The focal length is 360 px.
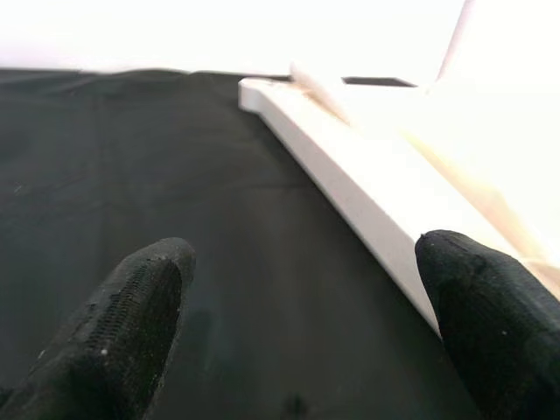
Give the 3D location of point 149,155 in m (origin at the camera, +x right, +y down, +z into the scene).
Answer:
(-0.115, -0.045, 0.301)

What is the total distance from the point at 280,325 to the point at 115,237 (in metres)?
0.114

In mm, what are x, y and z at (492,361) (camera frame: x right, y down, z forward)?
(40, 29, 68)

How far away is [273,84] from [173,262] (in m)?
0.392

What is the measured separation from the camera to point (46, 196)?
238mm

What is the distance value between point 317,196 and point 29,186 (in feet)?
0.671

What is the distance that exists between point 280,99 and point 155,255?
0.328m

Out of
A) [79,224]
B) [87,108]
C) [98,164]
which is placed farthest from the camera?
[87,108]

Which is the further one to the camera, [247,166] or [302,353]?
[247,166]

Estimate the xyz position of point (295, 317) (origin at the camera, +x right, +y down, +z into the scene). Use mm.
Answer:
(5, 54, 177)

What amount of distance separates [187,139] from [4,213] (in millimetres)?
159

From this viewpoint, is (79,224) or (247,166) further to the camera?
(247,166)

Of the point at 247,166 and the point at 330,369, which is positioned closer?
the point at 330,369

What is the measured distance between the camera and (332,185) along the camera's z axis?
262 millimetres

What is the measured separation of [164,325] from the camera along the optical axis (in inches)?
3.00

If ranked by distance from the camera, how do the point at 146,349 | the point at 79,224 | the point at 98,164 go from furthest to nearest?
the point at 98,164 → the point at 79,224 → the point at 146,349

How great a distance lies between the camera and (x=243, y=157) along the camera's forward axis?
0.314 m

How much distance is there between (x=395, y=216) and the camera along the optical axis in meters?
0.206

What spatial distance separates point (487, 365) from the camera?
0.225 ft

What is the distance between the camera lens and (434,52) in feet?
2.688

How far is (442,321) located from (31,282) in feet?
0.621

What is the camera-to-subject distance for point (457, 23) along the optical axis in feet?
2.624

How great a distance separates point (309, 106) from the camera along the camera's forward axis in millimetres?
373
